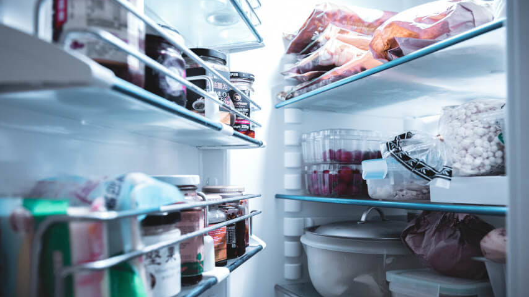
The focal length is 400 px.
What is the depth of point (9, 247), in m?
0.394
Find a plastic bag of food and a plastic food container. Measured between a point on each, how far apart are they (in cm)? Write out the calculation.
Plastic bag of food: at (426, 26), depth ≈ 66.9 cm
Plastic food container: at (356, 261), depth ≈ 77.9 cm
Offset in the image plane ≈ 42.9 cm
Depth offset = 77.9 - 66.9 = 11.0 cm
Straight-line distance = √(offset in the image plane² + depth offset²) = √(42.9² + 11.0²) = 44.3 cm
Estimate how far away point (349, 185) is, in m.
0.887
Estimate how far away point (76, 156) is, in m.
0.496
